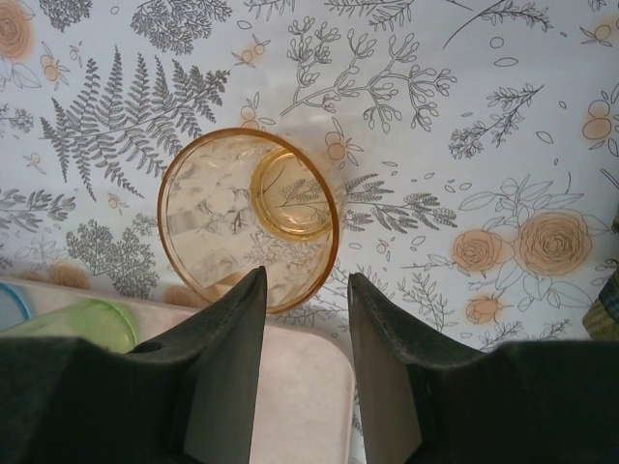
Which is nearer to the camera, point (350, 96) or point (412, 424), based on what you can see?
point (412, 424)

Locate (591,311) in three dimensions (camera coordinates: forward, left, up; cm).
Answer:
(18.9, -14.1, -4.1)

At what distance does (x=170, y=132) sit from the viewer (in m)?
0.258

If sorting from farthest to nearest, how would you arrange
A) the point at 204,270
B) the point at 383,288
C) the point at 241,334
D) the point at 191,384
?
the point at 383,288 → the point at 204,270 → the point at 241,334 → the point at 191,384

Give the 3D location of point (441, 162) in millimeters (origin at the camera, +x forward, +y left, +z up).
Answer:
(221, -76, 39)

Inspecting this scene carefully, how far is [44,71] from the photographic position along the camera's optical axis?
0.886 feet

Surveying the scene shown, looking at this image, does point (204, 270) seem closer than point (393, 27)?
Yes

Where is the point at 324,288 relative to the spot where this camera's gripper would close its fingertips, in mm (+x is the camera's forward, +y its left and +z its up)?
(111, -11, -21)

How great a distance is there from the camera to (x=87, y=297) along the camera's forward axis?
0.300 m

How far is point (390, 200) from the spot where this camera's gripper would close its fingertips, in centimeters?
10.5

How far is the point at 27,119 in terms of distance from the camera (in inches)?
11.20

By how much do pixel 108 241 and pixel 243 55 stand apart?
0.176 m

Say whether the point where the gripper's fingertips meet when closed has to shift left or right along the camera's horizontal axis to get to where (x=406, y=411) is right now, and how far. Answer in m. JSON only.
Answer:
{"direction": "right", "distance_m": 0.017}

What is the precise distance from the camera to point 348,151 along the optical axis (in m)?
0.232

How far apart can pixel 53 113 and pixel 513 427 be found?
0.336m

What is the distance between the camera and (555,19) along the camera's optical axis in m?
0.190

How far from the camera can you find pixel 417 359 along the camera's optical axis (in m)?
0.065

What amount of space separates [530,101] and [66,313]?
1.071ft

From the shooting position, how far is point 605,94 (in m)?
0.193

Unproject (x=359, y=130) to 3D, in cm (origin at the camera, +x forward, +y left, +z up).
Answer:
(22.7, -2.9, 6.0)

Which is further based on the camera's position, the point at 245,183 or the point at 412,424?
the point at 245,183

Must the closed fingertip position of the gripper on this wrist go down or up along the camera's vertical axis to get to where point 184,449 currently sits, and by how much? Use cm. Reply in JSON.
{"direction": "down", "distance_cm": 1.7}

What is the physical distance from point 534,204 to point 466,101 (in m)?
0.070

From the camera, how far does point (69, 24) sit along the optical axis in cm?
25.6

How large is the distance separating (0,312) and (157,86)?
0.753 ft

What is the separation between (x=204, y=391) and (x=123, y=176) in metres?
0.253

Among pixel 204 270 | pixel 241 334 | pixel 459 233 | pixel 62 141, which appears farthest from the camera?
pixel 62 141
